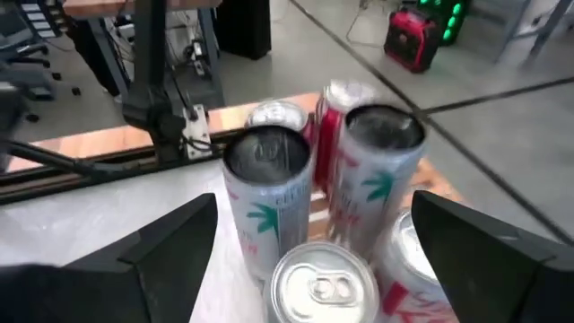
Suppose a robot must pull the metal can at pixel x=413, y=297, not push it, so it ends up further off-centre in the image. Which side of the metal can at pixel x=413, y=297 should the gripper hold, right or left? right
If someone wants to set a spoon beside the metal can at pixel x=413, y=297 on the side opposite the gripper, which side, right or left, in the camera's view should they use? right
Moving straight from the camera at a steady speed, which of the metal can at pixel x=413, y=297 or the red can at pixel x=345, y=94 would be reached later? the red can
If depth keying removed only the more distant of the metal can at pixel x=413, y=297 and the slim can at pixel x=278, y=112, would the slim can at pixel x=278, y=112 stay in the picture? no
